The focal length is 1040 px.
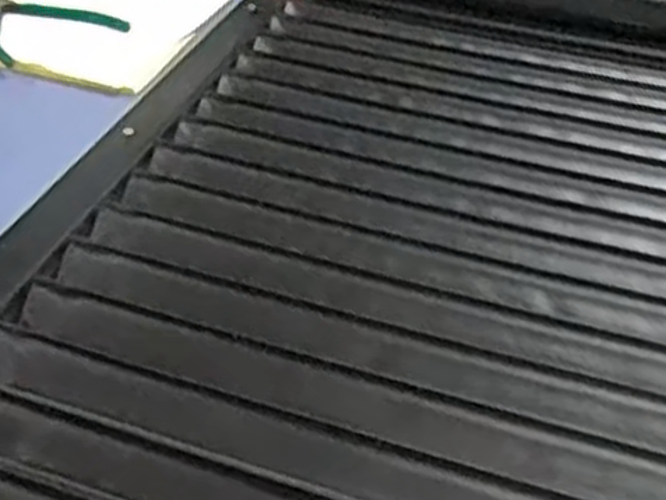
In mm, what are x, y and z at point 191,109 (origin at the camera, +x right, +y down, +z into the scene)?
(-114, -113, 828)

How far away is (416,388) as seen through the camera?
0.584m

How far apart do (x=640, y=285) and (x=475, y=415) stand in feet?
0.633

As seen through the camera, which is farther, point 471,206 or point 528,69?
point 528,69

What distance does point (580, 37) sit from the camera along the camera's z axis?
943 millimetres

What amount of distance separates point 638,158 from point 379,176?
20.7 centimetres

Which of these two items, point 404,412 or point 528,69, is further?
point 528,69

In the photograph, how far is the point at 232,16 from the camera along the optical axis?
3.232ft

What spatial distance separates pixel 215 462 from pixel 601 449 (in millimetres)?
205

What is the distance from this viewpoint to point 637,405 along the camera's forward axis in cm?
59.7

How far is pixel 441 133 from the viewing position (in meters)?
0.856

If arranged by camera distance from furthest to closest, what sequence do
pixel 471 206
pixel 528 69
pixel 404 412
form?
pixel 528 69 → pixel 471 206 → pixel 404 412

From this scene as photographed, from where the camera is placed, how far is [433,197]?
781mm

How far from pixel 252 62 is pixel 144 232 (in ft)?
0.925

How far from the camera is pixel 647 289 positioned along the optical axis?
701 mm

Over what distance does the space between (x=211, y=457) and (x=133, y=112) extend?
0.371 metres

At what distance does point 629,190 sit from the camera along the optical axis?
80.1cm

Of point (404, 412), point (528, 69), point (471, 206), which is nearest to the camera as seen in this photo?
point (404, 412)

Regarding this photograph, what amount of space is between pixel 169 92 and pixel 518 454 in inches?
17.37

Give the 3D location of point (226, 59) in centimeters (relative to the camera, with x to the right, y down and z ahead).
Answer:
(-9.4, -16.8, 91.0)

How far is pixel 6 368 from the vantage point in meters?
0.567

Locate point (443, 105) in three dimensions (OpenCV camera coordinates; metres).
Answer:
(0.091, -0.121, 0.885)
